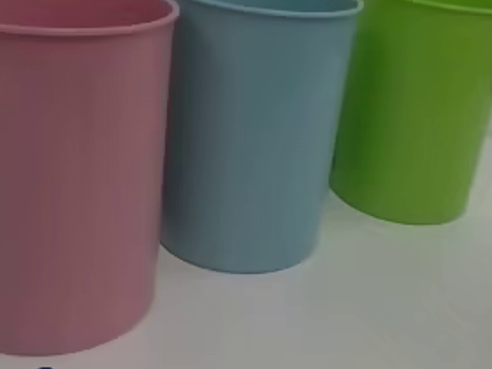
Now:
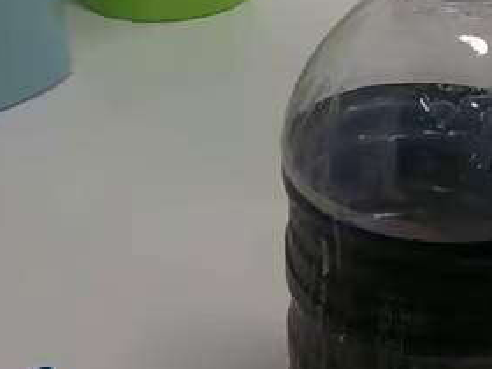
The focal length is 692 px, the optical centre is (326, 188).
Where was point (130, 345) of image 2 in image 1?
out of view
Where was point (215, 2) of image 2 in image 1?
[435, 215]
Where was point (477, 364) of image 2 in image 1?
out of view
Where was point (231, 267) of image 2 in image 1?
out of view
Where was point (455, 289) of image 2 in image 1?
out of view
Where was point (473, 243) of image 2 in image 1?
out of view
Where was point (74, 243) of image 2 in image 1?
out of view
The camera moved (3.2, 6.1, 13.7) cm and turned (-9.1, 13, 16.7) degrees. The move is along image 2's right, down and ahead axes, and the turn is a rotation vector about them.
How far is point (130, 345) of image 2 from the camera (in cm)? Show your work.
Same point in image 1: out of view, so can't triangulate
Depth by eye ≈ 26.6 cm
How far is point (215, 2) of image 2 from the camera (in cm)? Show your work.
Same point in image 1: (435, 215)
Lens distortion: small
With the camera's turn undone = (435, 215) rotated by (9.1, -13, -16.7) degrees = (266, 96)
Disparity in y = 96 − 2 = 94 px
Pixels from centre = 96 − 188 = -92 px
Depth = (focal length × move down − pixels from centre × move ahead) / disparity = (692 × 6.1 − (-92) × 13.7) / 94 = (4221.2 − (-1260.4)) / 94 = 5481.6 / 94 = 58.3 cm
